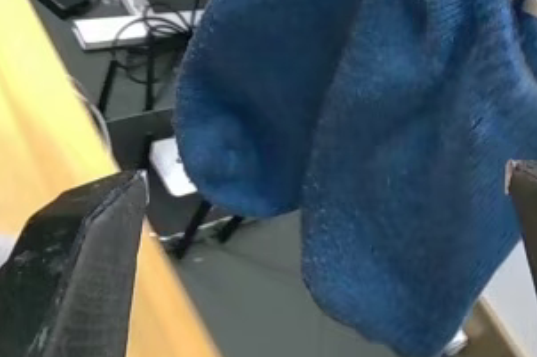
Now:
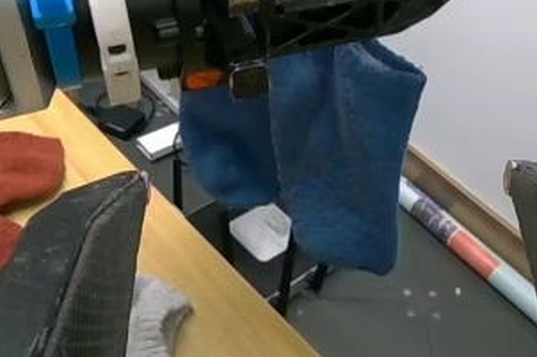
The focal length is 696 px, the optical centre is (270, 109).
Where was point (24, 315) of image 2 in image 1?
on the gripper
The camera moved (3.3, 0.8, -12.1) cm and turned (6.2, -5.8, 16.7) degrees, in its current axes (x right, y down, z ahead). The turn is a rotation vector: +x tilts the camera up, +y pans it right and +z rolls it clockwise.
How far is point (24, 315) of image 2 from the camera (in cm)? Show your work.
Match in image 1: it moves with the camera, so can't triangulate
Depth by eye ~ 6.7 cm
